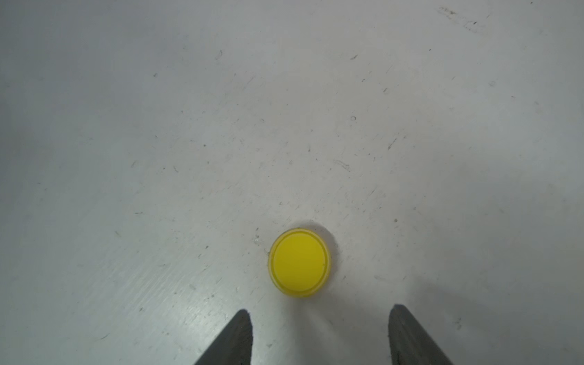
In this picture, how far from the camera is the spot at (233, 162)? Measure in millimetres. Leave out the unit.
153

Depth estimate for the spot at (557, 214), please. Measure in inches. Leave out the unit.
5.0

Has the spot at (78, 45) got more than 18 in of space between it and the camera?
No.

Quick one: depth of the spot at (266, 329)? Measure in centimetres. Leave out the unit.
12.2

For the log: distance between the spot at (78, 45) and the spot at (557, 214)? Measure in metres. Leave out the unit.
0.354

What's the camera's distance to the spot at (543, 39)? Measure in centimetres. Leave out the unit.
16.6

